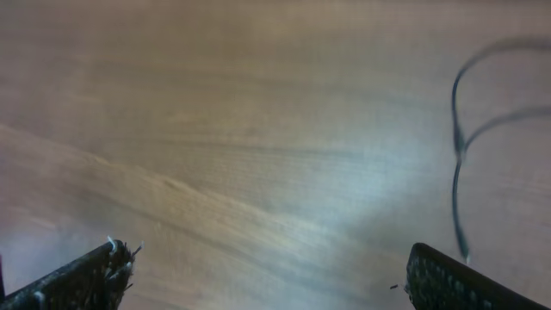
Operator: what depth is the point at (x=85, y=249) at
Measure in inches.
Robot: 21.4 in.
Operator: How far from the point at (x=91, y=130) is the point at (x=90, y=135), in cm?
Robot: 1.1 cm.
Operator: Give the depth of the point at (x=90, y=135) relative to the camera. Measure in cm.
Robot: 59.4 cm.
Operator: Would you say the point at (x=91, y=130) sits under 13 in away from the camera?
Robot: No.
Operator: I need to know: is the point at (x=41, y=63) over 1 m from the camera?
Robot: No.
